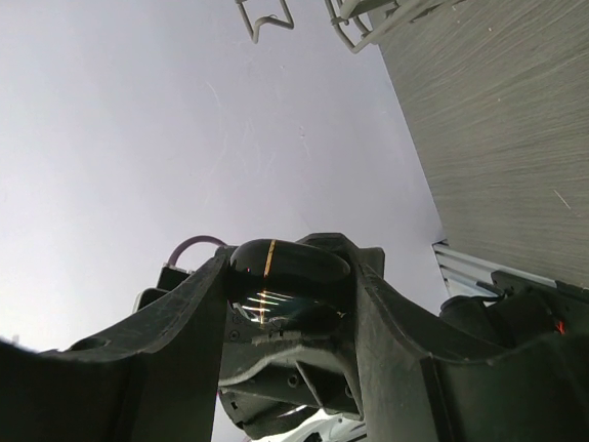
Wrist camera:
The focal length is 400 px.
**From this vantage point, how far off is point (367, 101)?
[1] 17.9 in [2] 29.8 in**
2

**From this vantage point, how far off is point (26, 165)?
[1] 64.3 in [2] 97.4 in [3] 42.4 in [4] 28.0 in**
4

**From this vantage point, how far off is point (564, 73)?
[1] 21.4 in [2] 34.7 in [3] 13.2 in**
3

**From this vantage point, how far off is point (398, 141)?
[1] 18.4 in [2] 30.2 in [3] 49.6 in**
2

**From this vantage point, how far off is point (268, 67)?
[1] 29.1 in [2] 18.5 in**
1

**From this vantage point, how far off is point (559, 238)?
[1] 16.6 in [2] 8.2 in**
1

